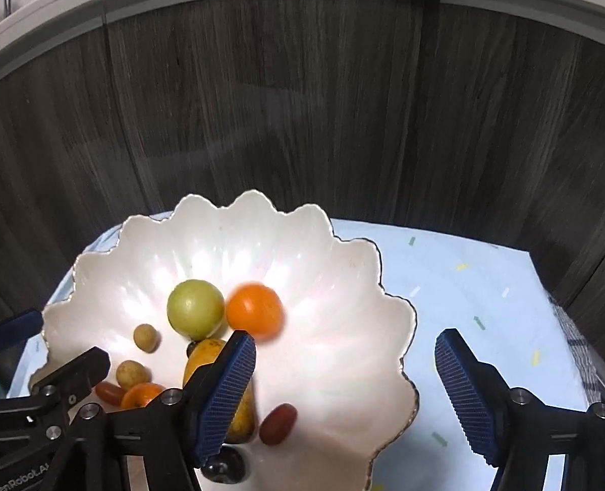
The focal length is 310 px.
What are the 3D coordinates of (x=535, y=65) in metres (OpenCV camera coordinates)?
(0.244, -0.201, 0.224)

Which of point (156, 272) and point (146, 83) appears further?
point (146, 83)

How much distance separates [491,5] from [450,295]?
352 millimetres

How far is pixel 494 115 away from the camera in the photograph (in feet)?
1.021

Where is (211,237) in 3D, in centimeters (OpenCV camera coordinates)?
(-8.5, -0.8, 28.4)

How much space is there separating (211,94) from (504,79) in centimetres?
36.5

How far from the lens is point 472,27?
0.283 m

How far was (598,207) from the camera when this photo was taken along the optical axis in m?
0.206

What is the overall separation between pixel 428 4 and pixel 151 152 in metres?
0.452

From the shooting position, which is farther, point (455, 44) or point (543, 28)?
point (455, 44)

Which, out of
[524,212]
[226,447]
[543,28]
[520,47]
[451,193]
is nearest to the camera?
[226,447]

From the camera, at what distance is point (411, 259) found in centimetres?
30.3

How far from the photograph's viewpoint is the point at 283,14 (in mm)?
316

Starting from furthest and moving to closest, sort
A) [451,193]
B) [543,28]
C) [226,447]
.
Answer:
[451,193] → [543,28] → [226,447]

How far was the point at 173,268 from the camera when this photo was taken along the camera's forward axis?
277 mm

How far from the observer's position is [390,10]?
0.344 m

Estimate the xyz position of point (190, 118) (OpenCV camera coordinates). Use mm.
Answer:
(-151, -166, 368)

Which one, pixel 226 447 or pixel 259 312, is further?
pixel 259 312

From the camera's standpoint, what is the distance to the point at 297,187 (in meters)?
0.503

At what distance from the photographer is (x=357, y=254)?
0.756 feet

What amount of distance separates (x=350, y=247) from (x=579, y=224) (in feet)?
0.847

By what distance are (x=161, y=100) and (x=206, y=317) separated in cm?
28.5

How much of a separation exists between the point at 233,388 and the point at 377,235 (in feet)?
0.876
